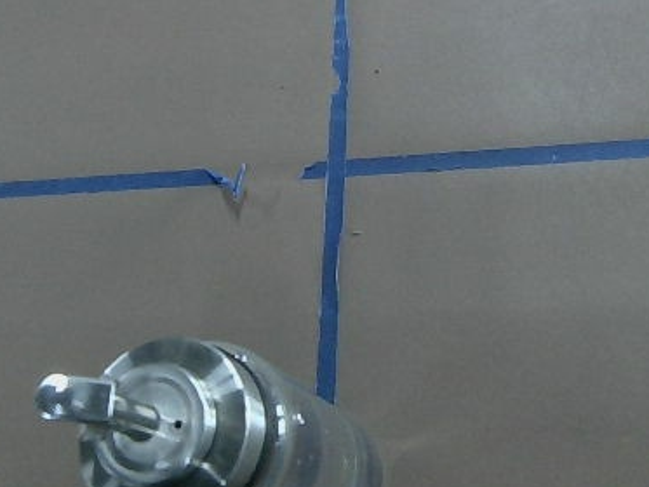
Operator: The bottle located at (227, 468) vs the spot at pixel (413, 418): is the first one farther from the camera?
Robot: nope
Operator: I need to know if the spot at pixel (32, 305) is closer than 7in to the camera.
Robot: nope
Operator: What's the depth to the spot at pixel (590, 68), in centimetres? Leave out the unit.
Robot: 41.2
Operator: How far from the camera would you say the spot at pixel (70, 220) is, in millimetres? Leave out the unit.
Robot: 458
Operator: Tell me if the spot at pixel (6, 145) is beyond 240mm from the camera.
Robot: yep
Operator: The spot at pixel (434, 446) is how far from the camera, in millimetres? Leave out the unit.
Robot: 370
